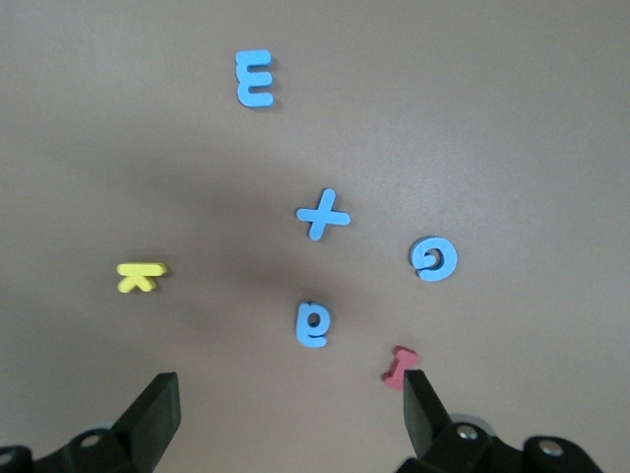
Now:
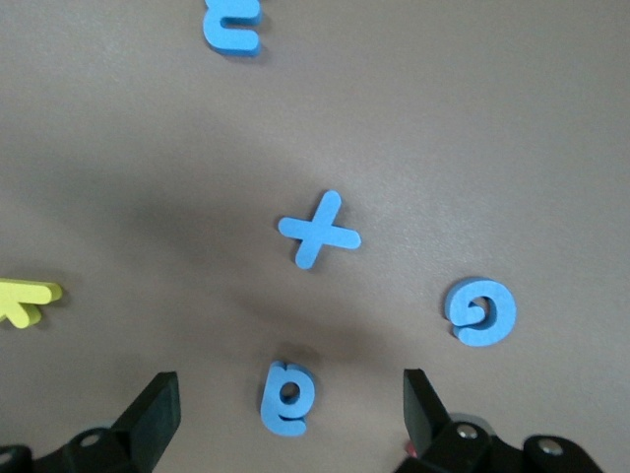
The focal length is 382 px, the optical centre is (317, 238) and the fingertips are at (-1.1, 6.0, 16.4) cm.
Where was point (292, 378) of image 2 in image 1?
[315, 310]
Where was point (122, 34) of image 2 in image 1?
[186, 102]
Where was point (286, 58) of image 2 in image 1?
[292, 106]
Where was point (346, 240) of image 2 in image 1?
[341, 220]
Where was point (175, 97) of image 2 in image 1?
[224, 138]
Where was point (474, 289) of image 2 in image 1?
[428, 244]
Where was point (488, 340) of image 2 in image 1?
[440, 276]
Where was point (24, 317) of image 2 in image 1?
[147, 285]
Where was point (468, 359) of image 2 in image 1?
[427, 290]
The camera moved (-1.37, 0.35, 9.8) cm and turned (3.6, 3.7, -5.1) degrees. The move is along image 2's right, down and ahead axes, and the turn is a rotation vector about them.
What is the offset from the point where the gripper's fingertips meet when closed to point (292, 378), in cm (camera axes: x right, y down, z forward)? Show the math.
Same point in image 1: (315, 310)
Lens distortion: small
With the camera's turn undone = (315, 310) rotated by (-3.6, -3.7, 5.1) degrees = (283, 334)
Parallax in y = 334 - 378 = -44 px
Pixels from centre = 334 - 238 = 96 px
Depth = (focal length * move down - pixels from centre * move ahead) / parallax = (382 * 0.35 - 96 * 9.8) / (-44) = (133.7 - 940.8) / (-44) = -807.1 / (-44) = 18.3 cm
Right of the camera = (x - centre x) * depth / focal length = (292 - 317) * 18.3 / 382 = -1.2 cm
Down from the camera = (y - centre y) * depth / focal length = (378 - 238) * 18.3 / 382 = 6.7 cm
From the fingertips = (right, down, depth) - fingertips = (-1.2, 6.7, 18.3) - (-1.1, 6.0, 16.4) = (-0.1, 0.7, 1.9) cm
Between the fingers? no
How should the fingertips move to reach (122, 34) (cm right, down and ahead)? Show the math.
Same point in image 1: (186, 102)
Lens distortion: small
With the camera's turn undone = (186, 102) rotated by (-3.6, -3.7, 5.1) degrees = (173, 114)
Parallax in y = 114 - 34 = 80 px
Pixels from centre = 114 - 238 = -124 px
Depth = (focal length * move down - pixels from centre * move ahead) / parallax = (382 * 0.35 - (-124) * 9.8) / 80 = (133.7 - (-1215.2)) / 80 = 1348.9 / 80 = 16.9 cm
Right of the camera = (x - centre x) * depth / focal length = (122 - 317) * 16.9 / 382 = -8.6 cm
Down from the camera = (y - centre y) * depth / focal length = (34 - 238) * 16.9 / 382 = -9.0 cm
From the fingertips = (right, down, depth) - fingertips = (-8.6, -9.0, 16.9) - (-1.1, 6.0, 16.4) = (-7.5, -15.0, 0.5) cm
Between the fingers? no
